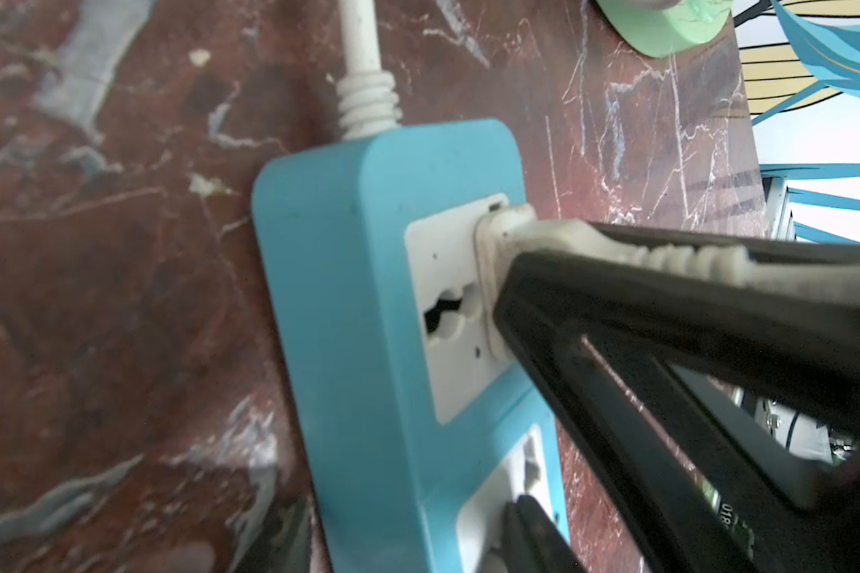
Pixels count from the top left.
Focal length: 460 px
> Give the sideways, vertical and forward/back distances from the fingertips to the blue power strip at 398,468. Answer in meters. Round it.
Left: 0.00 metres, up: 0.02 metres, back: 0.01 metres
